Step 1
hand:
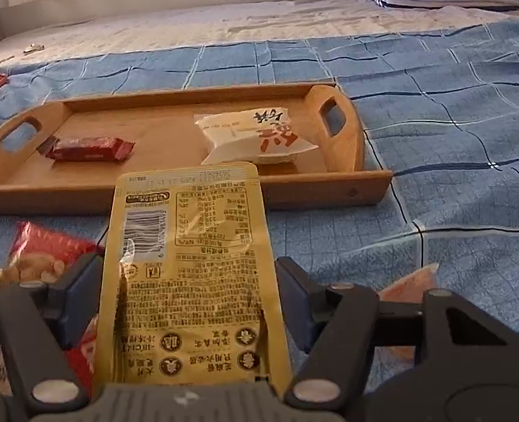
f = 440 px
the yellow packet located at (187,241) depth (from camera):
14 cm
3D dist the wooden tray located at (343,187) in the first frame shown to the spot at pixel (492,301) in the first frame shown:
14 cm
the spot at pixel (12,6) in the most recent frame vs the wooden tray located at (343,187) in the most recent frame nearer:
the wooden tray located at (343,187) in the most recent frame
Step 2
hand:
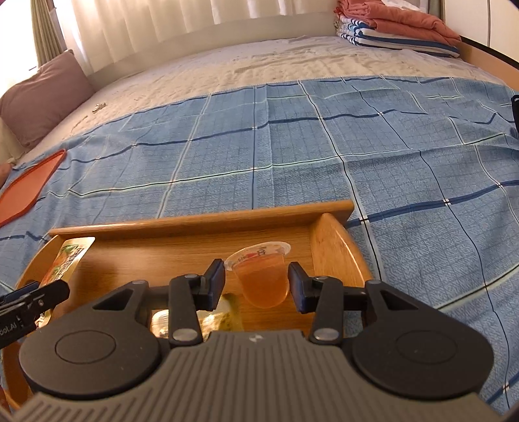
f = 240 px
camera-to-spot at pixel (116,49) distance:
103 cm
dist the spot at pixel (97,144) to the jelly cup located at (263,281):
52 cm
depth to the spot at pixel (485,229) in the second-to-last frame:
28 cm
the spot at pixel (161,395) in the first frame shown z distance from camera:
6 cm
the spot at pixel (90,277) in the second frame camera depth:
21 cm
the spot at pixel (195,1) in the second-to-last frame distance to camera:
158 cm
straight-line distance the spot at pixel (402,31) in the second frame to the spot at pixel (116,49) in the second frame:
150 cm
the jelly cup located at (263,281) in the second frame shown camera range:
13 cm
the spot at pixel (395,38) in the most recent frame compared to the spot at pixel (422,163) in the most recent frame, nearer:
the spot at pixel (422,163) in the most recent frame
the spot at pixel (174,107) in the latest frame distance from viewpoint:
51 cm
